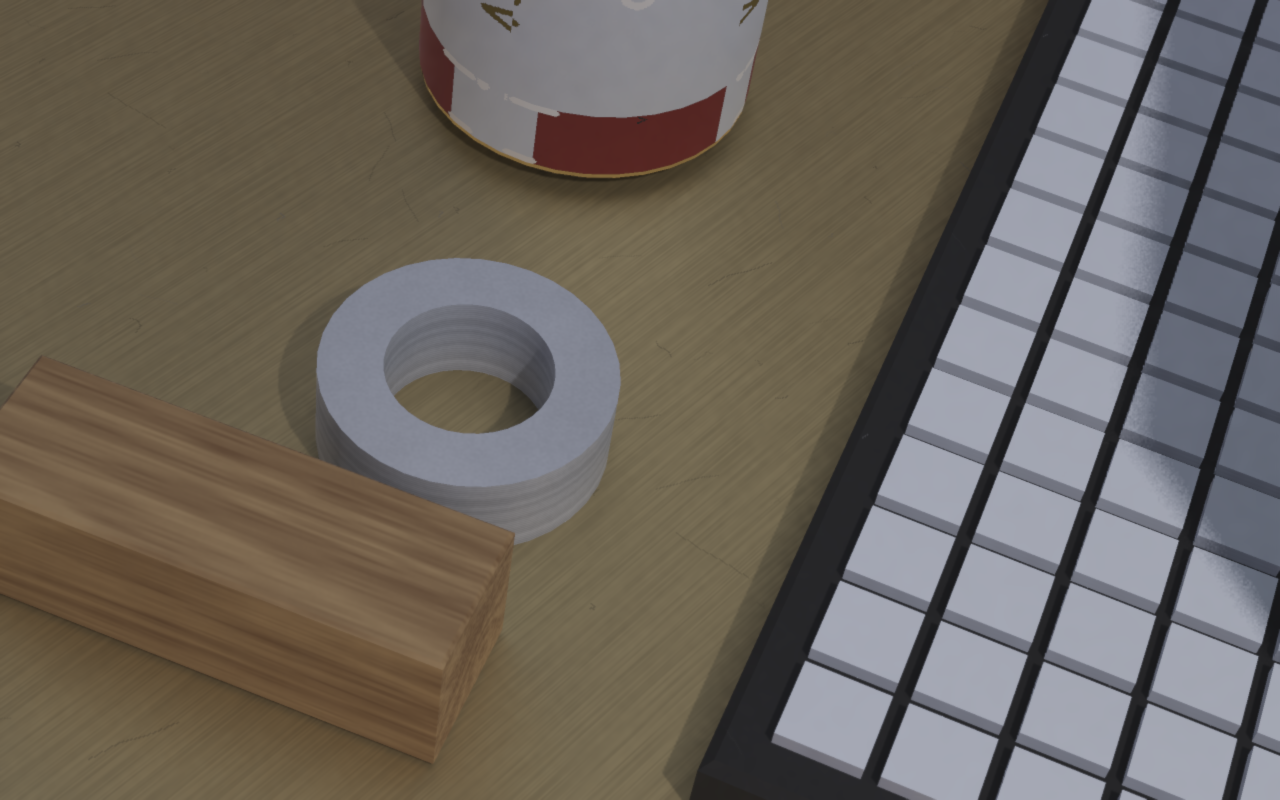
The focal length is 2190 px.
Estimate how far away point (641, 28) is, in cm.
43.6
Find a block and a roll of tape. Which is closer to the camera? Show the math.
Block: pixel (246, 558), depth: about 35.9 cm
Roll of tape: pixel (489, 339), depth: about 42.4 cm
Comparison: 35.9 < 42.4
Closer: block
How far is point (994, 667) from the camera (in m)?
0.38
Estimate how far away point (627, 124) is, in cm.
45.6
